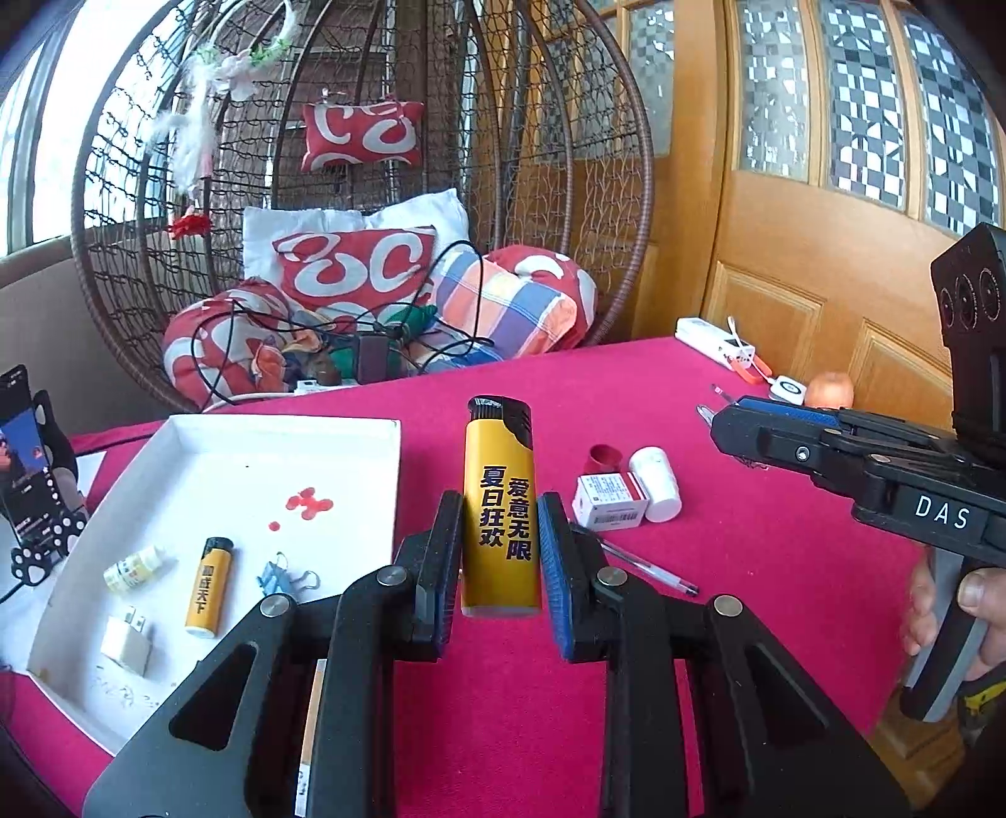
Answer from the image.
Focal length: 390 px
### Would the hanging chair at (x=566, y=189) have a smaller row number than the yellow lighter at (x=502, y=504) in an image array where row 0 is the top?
yes

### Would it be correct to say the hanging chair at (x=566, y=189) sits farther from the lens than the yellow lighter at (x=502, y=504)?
yes

